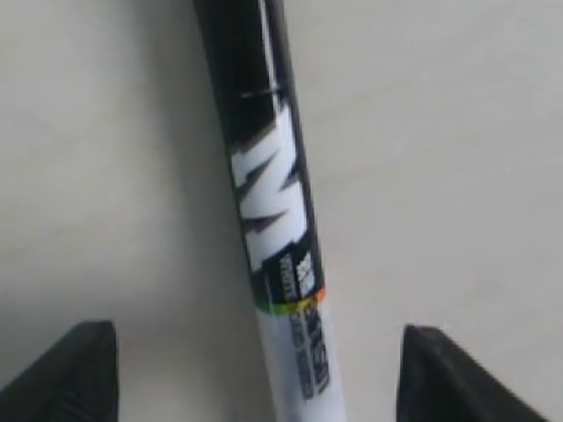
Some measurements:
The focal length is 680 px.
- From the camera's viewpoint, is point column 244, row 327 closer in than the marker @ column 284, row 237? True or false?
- False
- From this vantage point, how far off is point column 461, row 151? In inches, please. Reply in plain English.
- By my estimate, point column 461, row 151 is 5.5 inches from the camera.
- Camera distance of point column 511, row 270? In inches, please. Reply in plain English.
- The camera depth at point column 511, row 270 is 5.9 inches.
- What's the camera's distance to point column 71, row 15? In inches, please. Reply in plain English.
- By my estimate, point column 71, row 15 is 4.8 inches from the camera.
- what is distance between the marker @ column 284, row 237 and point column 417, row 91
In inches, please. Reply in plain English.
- The 3D distance between the marker @ column 284, row 237 and point column 417, row 91 comes to 1.5 inches.
